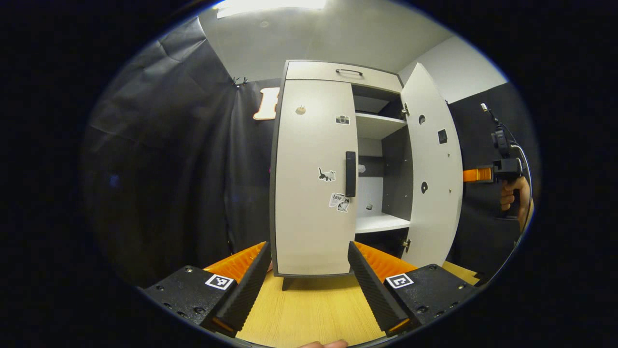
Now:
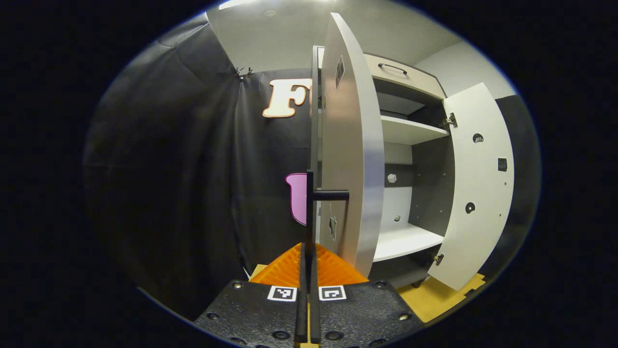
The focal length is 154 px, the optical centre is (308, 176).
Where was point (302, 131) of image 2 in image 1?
hidden
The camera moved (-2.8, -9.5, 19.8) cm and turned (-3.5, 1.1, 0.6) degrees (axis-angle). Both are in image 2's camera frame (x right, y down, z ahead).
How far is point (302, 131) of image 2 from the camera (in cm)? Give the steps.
Match in image 1: hidden, so can't triangulate
Depth by eye ≈ 56.6 cm
